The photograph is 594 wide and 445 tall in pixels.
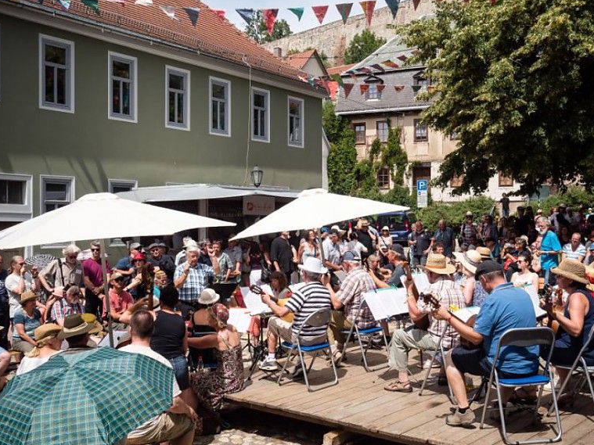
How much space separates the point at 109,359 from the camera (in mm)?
4196

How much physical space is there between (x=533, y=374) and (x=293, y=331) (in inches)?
110

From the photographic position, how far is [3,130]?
632 inches

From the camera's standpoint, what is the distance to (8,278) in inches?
434

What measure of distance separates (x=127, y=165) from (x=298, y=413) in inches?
527

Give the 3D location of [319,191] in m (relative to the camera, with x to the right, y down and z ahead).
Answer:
(0.33, -0.45, 10.08)

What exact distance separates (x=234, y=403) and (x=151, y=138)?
44.1 ft

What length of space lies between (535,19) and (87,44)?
12.1 m

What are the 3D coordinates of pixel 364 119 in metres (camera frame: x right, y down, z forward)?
(4.78, -7.33, 49.93)

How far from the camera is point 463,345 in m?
6.52

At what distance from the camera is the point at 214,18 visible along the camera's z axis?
25784 mm

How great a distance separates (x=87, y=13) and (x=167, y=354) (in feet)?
44.2

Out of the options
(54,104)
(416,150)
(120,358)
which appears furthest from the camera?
(416,150)

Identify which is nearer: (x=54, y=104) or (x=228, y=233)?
(x=54, y=104)

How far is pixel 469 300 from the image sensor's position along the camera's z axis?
8.24 metres

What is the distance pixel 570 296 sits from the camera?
257 inches

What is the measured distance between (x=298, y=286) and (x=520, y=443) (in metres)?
3.50

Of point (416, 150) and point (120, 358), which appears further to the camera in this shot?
point (416, 150)

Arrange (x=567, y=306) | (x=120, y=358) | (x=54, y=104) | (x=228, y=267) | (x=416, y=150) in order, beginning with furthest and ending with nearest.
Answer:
(x=416, y=150)
(x=54, y=104)
(x=228, y=267)
(x=567, y=306)
(x=120, y=358)

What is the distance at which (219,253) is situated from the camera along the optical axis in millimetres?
13796

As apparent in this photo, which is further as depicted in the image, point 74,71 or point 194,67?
point 194,67

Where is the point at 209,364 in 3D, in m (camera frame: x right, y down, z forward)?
(-0.95, 1.54, 7.65)

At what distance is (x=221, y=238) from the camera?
2131cm
